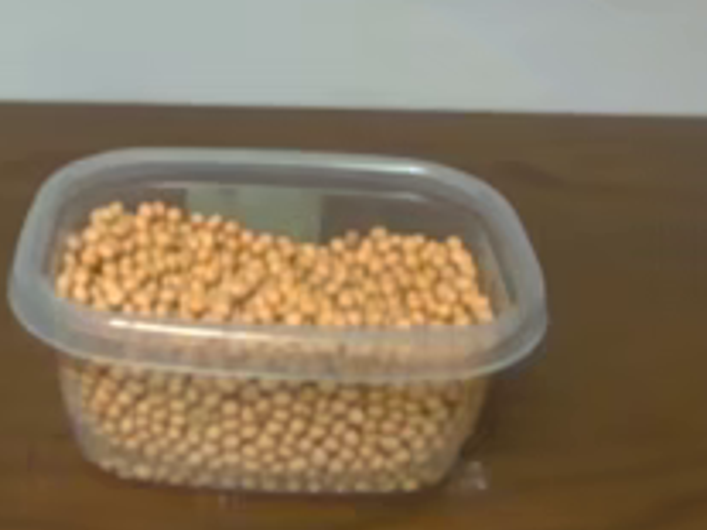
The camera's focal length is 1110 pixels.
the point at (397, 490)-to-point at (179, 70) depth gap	0.24 metres.
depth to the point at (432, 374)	0.31 metres.
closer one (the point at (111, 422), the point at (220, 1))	The point at (111, 422).
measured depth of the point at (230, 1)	0.59 metres.
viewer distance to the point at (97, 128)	0.58 metres.
